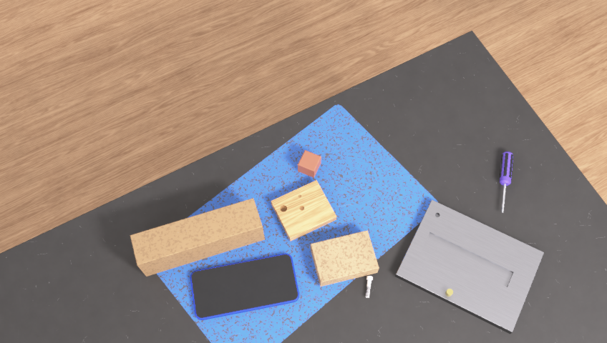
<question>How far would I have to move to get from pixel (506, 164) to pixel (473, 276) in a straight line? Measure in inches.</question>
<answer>7.8</answer>
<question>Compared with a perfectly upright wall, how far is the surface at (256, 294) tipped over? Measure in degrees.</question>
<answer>90</answer>
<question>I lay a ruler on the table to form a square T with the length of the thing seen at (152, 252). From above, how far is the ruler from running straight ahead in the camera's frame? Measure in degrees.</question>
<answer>18</answer>
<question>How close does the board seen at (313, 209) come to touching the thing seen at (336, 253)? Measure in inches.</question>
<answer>1.0</answer>
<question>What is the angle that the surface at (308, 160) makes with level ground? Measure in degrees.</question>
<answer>0</answer>
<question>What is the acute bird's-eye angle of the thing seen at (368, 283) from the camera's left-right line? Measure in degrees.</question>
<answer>81</answer>
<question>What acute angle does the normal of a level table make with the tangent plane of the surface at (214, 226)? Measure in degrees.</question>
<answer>90</answer>
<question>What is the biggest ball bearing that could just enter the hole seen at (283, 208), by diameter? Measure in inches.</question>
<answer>0.4</answer>
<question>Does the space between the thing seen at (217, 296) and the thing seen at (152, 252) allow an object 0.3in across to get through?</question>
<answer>yes</answer>
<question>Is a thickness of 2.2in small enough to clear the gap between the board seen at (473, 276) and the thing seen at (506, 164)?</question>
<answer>no</answer>
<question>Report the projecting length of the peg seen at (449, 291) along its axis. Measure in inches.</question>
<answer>0.4</answer>
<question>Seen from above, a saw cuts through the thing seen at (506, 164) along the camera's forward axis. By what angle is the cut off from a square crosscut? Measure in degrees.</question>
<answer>78</answer>
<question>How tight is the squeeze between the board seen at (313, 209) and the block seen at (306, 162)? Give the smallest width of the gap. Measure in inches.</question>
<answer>0.4</answer>
